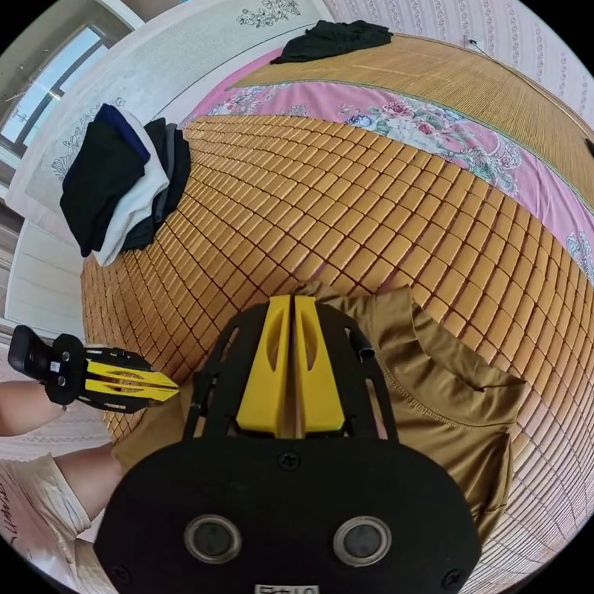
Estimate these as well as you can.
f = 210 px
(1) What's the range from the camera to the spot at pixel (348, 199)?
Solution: It's about 9.1 inches away.
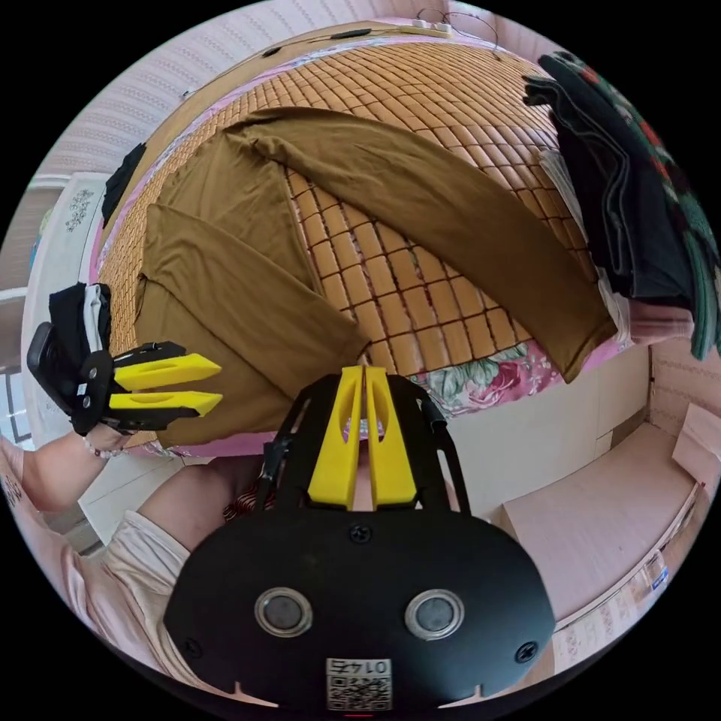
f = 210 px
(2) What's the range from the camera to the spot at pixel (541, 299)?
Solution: It's about 5.5 inches away.
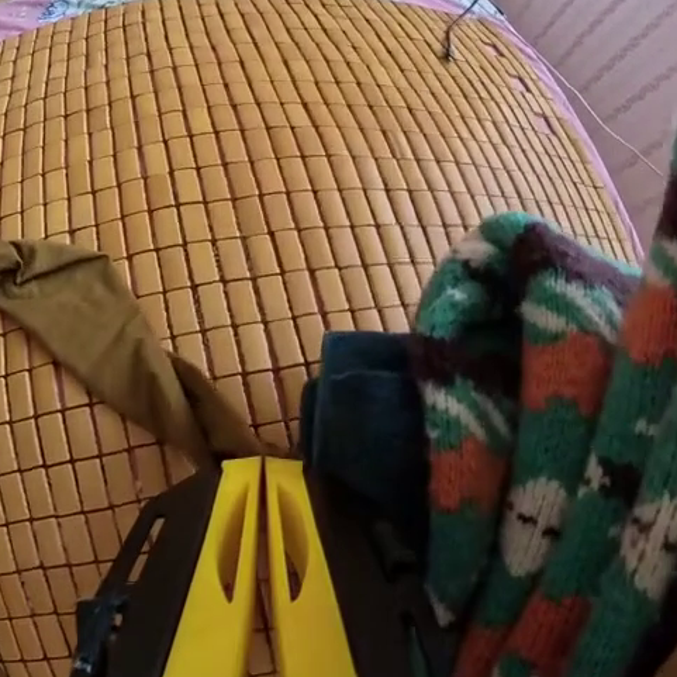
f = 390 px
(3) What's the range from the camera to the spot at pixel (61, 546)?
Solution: It's about 7.5 inches away.
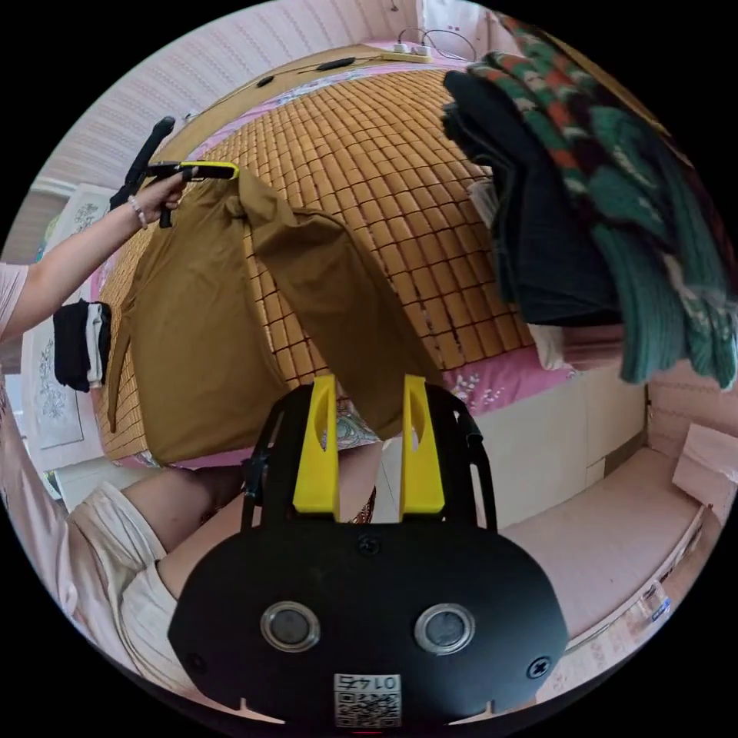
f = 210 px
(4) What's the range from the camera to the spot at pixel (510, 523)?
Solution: It's about 24.8 inches away.
